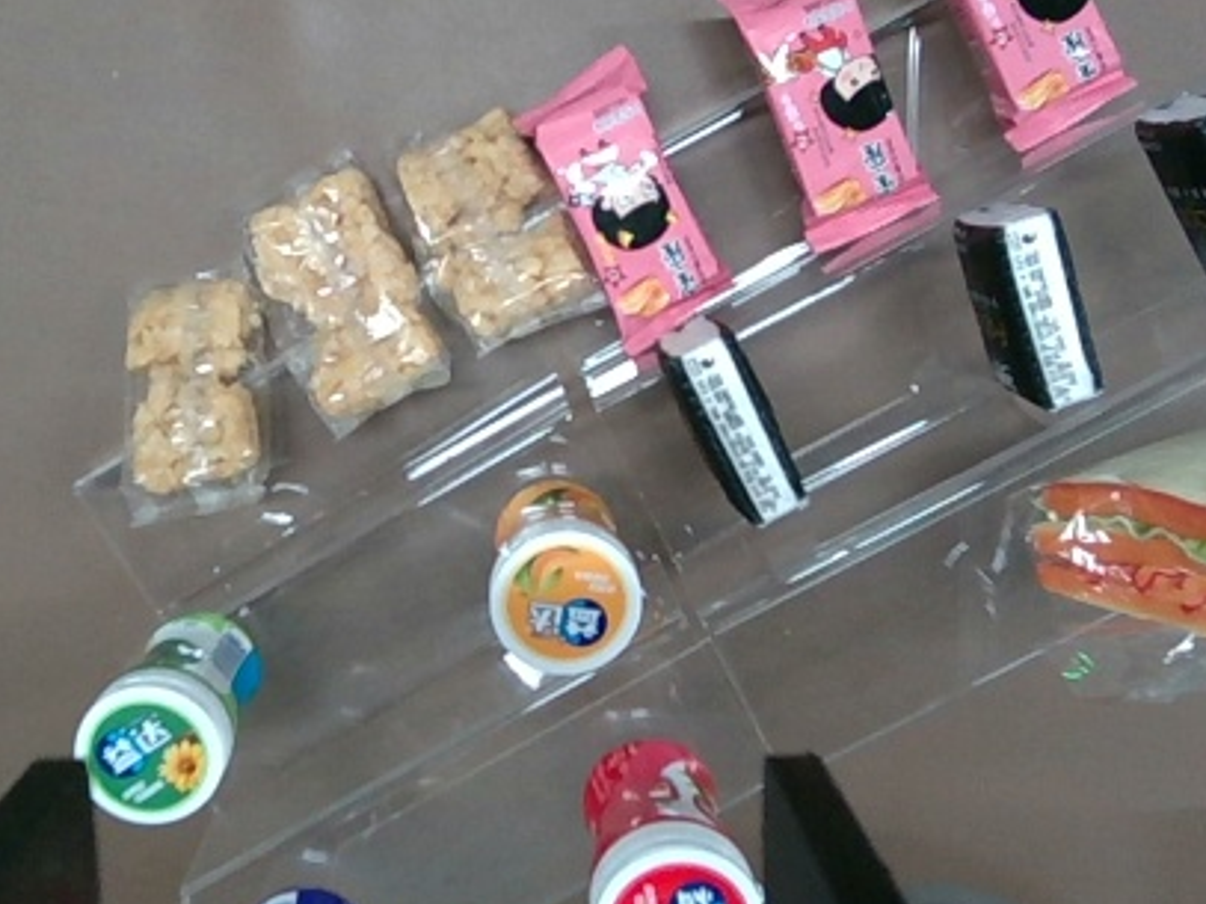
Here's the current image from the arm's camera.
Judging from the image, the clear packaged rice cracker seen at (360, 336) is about eleven centimetres long.
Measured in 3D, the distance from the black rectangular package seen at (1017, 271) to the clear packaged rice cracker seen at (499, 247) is twenty-two centimetres.
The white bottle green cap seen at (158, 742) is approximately five centimetres in width.
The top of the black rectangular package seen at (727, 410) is fourteen centimetres above the table.
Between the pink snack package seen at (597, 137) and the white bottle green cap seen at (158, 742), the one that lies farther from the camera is the pink snack package.
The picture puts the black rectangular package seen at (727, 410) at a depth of forty-three centimetres.
